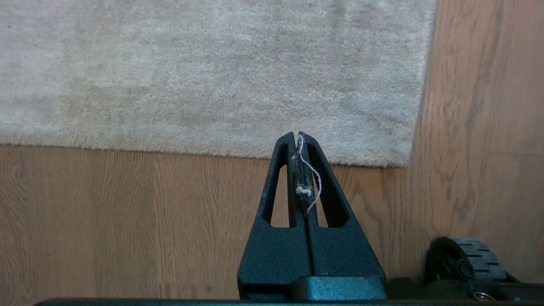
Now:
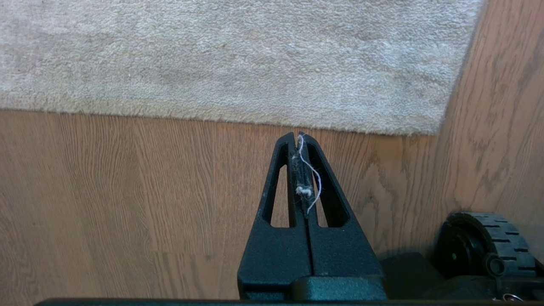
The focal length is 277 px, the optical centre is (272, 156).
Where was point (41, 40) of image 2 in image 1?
[92, 92]
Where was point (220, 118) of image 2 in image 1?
[227, 153]
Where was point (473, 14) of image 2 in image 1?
[421, 74]
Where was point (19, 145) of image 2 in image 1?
[52, 178]
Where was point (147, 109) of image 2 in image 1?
[167, 145]
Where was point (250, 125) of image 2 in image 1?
[252, 159]
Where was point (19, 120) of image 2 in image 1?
[58, 156]
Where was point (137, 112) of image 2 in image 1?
[159, 148]
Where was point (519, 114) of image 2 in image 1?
[473, 150]
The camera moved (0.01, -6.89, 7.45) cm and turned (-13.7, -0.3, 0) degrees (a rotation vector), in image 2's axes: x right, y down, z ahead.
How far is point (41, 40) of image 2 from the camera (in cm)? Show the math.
In image 1: (92, 92)
Lens distortion: small
Corrected for the turn = (92, 92) rotated by (13.7, 0.3, 0) degrees = (78, 17)
Parallax in x = 78 − 41 = 37 px
Pixels from centre = 78 − 272 = -194 px
Depth = (focal length × move right − pixels from centre × move ahead) ÷ parallax = (277 × 0.01 − (-194) × 7.45) ÷ 37 = (2.77 − (-1445.3)) ÷ 37 = 1448.07 ÷ 37 = 39.1 cm
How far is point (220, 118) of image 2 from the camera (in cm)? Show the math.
In image 1: (227, 153)
Lens distortion: small
Corrected for the turn = (227, 153) rotated by (13.7, 0.3, 0) degrees = (227, 85)
Parallax in y = 85 − 118 = -33 px
Pixels from centre = 85 − 156 = -71 px
Depth = (focal length × move down − pixels from centre × move ahead) ÷ parallax = (277 × (-6.89) − (-71) × 7.45) ÷ (-33) = (-1908.53 − (-528.95)) ÷ (-33) = -1379.58 ÷ (-33) = 41.8 cm
